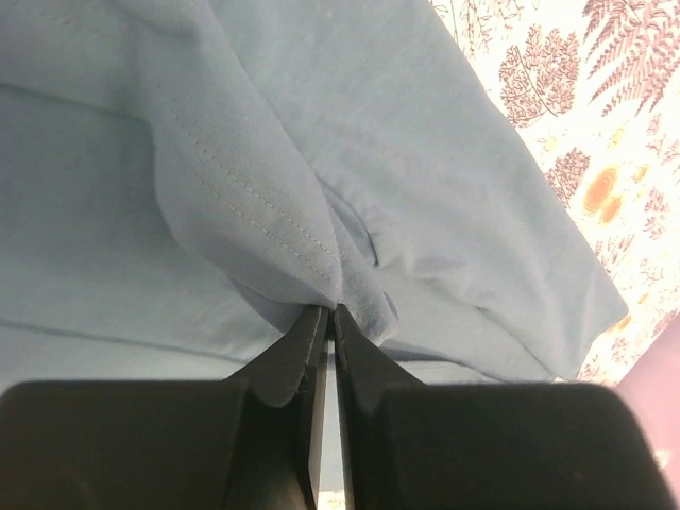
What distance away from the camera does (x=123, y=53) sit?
11.0cm

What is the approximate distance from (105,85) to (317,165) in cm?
7.8

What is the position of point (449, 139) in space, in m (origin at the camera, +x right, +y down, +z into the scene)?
(0.056, -0.057, 0.198)

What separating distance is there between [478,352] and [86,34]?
312 millimetres

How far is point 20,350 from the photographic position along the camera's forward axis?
0.463 ft

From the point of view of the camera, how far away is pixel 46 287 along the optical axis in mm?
133

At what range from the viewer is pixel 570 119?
0.250m

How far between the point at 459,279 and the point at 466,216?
4.2 cm

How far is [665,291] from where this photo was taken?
21.88 inches

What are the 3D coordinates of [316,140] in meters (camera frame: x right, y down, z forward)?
(-0.006, -0.045, 0.160)

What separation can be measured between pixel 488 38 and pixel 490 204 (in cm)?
8.5

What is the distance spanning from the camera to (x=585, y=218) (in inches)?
12.80

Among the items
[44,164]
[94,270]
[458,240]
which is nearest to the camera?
[44,164]

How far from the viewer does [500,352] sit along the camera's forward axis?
0.345 m

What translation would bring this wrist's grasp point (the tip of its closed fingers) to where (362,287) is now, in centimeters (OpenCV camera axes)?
(1.5, -0.6, 3.3)

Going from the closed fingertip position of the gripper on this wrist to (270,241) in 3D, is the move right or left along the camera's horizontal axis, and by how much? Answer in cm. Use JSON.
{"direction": "left", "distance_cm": 2.1}

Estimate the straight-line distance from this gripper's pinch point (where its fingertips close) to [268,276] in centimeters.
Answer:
2.7

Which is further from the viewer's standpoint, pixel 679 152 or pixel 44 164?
pixel 679 152

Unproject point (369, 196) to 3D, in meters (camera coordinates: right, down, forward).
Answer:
(0.017, -0.028, 0.185)

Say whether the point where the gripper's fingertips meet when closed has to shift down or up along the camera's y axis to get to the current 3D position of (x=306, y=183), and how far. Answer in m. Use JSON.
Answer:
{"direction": "up", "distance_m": 0.045}

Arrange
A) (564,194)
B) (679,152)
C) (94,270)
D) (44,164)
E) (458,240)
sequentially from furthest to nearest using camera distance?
(679,152) → (564,194) → (458,240) → (94,270) → (44,164)

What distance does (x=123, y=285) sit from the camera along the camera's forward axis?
145 mm

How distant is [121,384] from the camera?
33mm

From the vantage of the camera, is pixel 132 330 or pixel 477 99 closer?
pixel 132 330

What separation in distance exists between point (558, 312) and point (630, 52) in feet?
0.651

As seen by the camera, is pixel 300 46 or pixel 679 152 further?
pixel 679 152

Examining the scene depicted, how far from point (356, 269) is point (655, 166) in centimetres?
32.1
